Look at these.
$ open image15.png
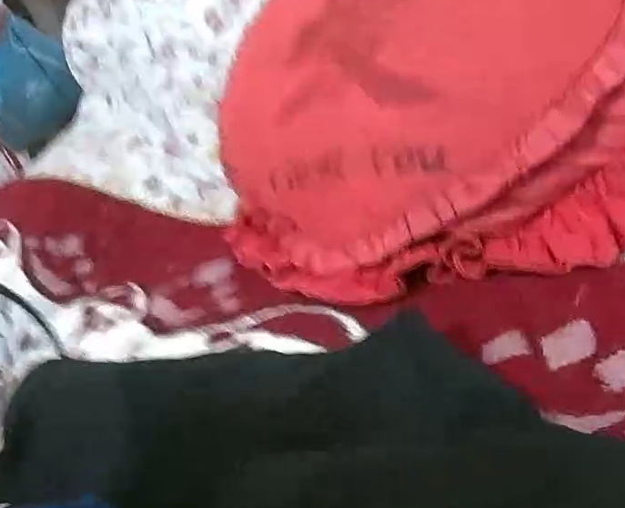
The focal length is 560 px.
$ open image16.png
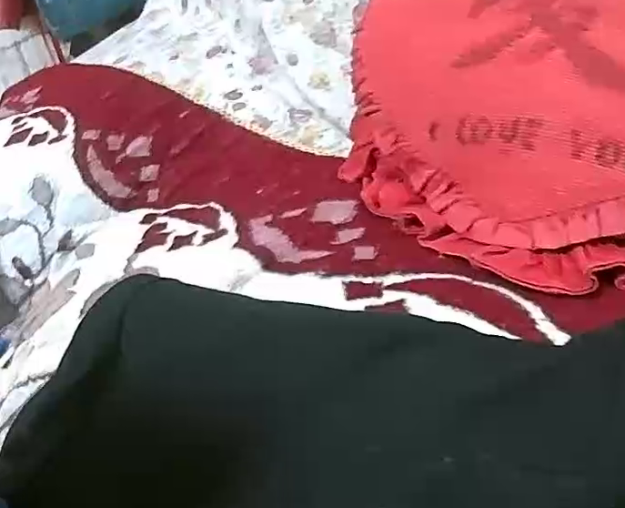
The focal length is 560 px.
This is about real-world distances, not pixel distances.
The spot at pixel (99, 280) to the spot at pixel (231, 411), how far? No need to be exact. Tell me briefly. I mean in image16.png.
Around 24 cm, point to point.
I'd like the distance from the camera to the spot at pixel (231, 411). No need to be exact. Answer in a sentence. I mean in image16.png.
It's roughly 20 cm from the lens.
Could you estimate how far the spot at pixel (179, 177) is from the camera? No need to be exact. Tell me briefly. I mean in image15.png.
64 cm, roughly.
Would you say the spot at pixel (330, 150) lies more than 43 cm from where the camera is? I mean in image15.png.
Nope
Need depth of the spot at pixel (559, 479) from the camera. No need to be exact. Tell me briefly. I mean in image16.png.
Looks like 15 cm.
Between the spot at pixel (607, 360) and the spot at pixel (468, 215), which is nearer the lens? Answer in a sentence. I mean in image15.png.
The spot at pixel (607, 360) is the nearer one.
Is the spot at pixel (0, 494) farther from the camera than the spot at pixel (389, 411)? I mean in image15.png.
Yep
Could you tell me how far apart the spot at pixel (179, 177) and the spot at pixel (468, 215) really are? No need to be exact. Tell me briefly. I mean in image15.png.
43 cm
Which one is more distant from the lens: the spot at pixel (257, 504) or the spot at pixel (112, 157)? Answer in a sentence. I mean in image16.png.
The spot at pixel (112, 157) is further.
